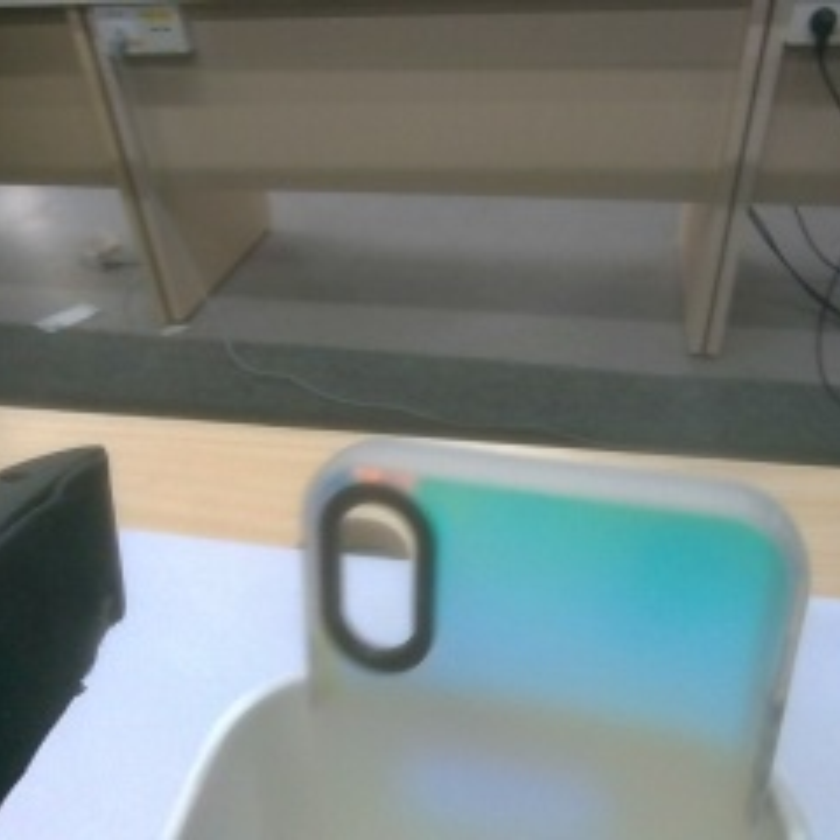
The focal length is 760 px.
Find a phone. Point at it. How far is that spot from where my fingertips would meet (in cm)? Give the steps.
Where the fingertips would meet: pixel (476, 465), depth ≈ 11.2 cm
Phone: pixel (558, 708), depth ≈ 12.4 cm
Forward = object depth - fingertip depth = 12.4 - 11.2 = 1.2 cm
Right of the fingertips ≈ 1.4 cm
Down from the fingertips ≈ 4.0 cm
Distance = √(forward² + right² + down²) = √(1.2² + 1.4² + 4.0²) = 4.4 cm
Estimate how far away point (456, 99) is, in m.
1.381
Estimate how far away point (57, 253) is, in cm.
215.8
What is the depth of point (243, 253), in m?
2.042
